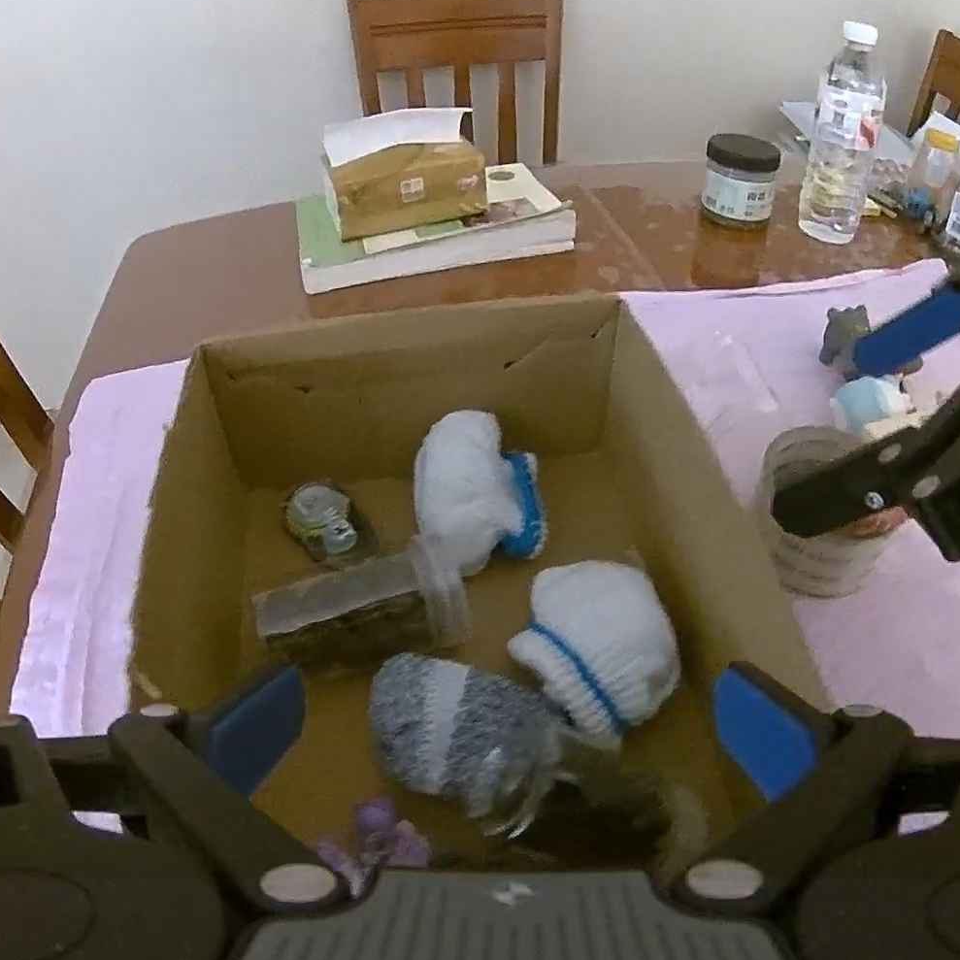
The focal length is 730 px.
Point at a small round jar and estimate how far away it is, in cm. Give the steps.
Position in the image: (321, 516)
Opposite edges: (290, 532), (351, 510)
Size in the image = √((351 - 290)² + (532 - 510)²) = 65 px
Real size ≈ 3.6 cm
Depth = focal length × real size / size in the image = 730 × 3.6 / 65 = 40.4 cm
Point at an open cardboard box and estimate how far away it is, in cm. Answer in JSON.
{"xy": [413, 322], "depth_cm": 34.4}
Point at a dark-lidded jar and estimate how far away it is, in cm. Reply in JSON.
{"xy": [739, 182], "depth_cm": 60.5}
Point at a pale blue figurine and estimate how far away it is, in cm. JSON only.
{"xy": [875, 405], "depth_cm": 40.2}
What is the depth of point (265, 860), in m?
0.062
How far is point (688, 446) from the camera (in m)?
0.301
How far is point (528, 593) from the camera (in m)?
0.361
